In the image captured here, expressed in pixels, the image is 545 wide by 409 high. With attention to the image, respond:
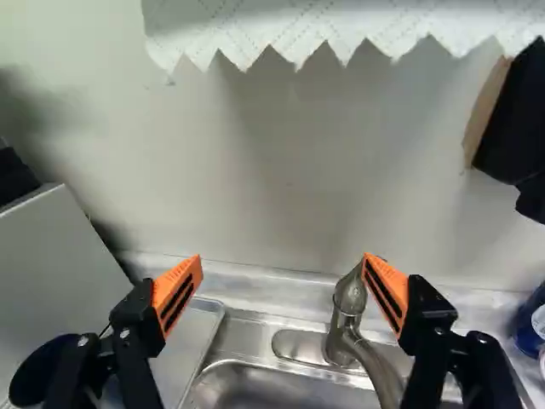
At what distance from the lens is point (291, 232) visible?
0.39m

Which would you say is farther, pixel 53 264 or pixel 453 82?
pixel 53 264

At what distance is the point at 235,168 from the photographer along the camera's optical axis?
1.107 ft

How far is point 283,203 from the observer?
1.173 feet

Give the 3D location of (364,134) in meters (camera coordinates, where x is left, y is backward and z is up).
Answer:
(-0.114, -0.274, 0.108)

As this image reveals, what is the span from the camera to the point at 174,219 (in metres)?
0.43

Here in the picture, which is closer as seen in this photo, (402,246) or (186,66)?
(186,66)

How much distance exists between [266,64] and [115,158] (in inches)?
12.87

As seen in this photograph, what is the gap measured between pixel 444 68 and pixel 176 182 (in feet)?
1.38

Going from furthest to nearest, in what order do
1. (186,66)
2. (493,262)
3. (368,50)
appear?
(493,262), (186,66), (368,50)

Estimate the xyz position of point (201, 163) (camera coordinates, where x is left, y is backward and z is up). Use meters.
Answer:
(0.134, -0.344, 0.086)

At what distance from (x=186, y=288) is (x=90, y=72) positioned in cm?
37.3

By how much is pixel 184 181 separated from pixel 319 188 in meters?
0.24

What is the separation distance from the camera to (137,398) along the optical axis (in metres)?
0.08

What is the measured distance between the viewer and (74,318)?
1.202 ft

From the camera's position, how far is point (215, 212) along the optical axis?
398mm

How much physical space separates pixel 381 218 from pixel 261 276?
0.882ft

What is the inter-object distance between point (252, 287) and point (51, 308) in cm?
35.1

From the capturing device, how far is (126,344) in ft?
0.32

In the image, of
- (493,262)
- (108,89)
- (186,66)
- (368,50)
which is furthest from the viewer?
(493,262)

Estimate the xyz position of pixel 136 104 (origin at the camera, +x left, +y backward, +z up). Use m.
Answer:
(0.222, -0.309, 0.169)

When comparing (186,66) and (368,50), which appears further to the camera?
(186,66)

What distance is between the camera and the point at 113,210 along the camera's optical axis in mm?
452
